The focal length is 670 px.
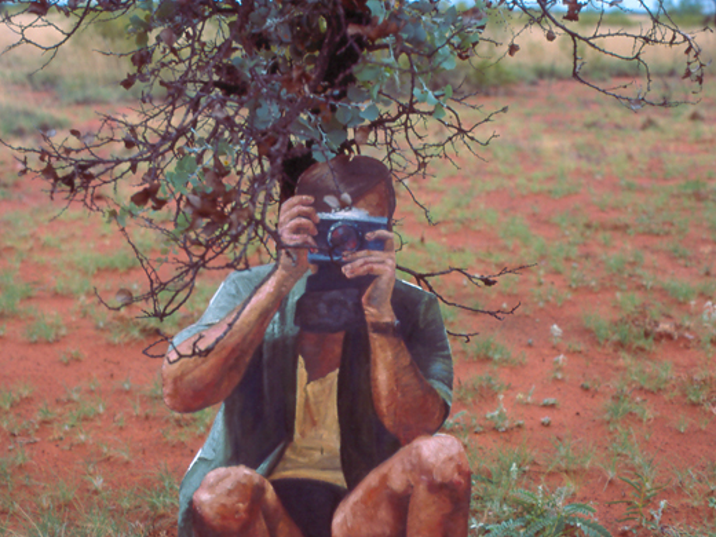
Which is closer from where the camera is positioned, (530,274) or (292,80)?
(292,80)

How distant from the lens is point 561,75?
65.6ft

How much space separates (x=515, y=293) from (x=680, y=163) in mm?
5853

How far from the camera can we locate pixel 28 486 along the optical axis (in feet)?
10.3

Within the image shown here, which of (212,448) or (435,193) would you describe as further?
(435,193)

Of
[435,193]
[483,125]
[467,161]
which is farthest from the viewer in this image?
[483,125]

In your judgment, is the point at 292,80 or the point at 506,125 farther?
the point at 506,125

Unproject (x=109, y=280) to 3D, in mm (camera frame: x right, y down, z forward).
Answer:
(-2133, 100, 5715)

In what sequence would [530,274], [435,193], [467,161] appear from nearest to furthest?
[530,274] → [435,193] → [467,161]

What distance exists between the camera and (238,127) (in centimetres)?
173

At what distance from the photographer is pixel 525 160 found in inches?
403

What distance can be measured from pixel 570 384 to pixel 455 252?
220 cm

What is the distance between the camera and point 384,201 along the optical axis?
199cm

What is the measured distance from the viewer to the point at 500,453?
131 inches

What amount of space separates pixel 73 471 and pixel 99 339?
1.56 metres

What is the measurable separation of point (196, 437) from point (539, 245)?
405cm

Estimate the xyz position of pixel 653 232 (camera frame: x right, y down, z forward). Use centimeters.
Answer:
(313, -39, 719)

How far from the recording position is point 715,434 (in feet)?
12.4

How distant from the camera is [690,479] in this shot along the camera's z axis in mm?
3328

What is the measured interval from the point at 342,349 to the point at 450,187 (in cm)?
695

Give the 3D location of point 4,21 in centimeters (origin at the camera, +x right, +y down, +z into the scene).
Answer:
(-100, -70, 188)

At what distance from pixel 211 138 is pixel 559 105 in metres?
14.7

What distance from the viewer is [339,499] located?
6.57 feet
